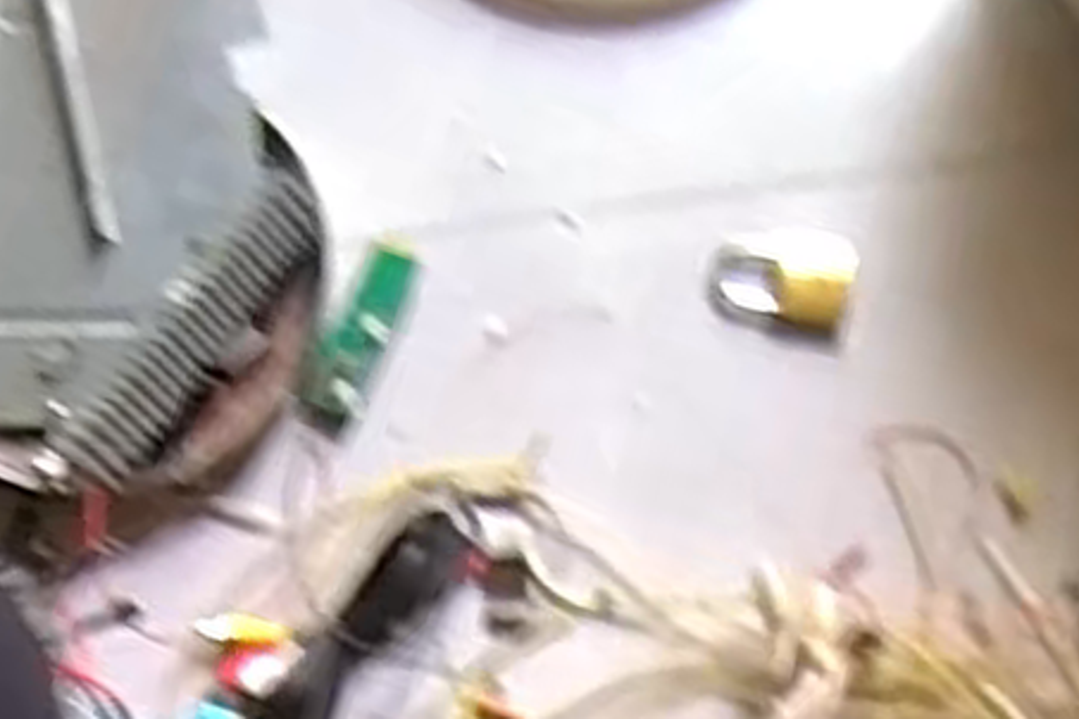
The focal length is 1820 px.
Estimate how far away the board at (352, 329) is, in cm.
80.1
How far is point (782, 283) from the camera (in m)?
0.793
